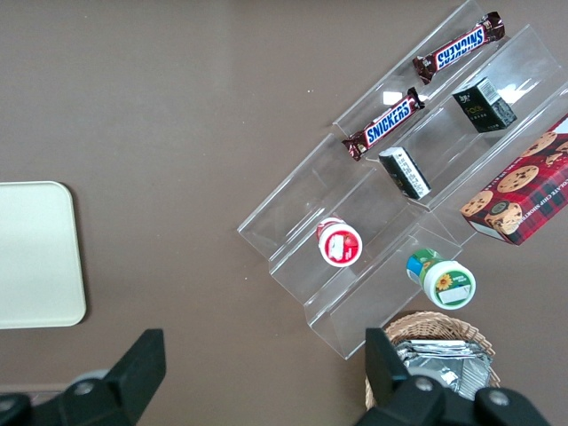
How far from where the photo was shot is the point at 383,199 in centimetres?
59.8

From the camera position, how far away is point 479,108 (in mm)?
443

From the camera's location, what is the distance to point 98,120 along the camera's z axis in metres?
0.57

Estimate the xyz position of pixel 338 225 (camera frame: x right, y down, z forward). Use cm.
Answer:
(5.9, 1.9, 42.4)

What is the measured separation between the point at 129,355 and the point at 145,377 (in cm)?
1.0

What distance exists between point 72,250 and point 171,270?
6.52 inches

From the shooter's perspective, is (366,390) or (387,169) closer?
(387,169)

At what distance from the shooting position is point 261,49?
563 millimetres

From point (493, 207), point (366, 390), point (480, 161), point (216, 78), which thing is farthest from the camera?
point (366, 390)

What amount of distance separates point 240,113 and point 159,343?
1.608ft

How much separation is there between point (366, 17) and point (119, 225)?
0.53 m

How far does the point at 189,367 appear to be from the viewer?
0.63 m

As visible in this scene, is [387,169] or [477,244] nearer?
[387,169]

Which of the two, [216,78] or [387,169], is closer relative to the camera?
[387,169]

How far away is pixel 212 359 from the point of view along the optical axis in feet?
2.07

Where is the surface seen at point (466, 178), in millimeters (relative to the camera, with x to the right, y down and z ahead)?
(207, -37, 414)

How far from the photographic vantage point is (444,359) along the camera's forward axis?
1.913ft

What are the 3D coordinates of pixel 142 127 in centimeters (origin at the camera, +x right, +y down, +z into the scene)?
(-23.9, -13.5, 57.4)

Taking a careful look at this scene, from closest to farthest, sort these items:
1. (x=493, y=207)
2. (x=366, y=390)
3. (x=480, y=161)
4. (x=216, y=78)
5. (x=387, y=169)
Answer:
(x=493, y=207), (x=480, y=161), (x=387, y=169), (x=216, y=78), (x=366, y=390)

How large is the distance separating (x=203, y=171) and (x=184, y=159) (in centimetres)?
3.7

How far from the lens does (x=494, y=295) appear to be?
625 millimetres

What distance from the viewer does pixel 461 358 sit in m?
0.58

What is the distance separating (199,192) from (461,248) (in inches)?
15.96
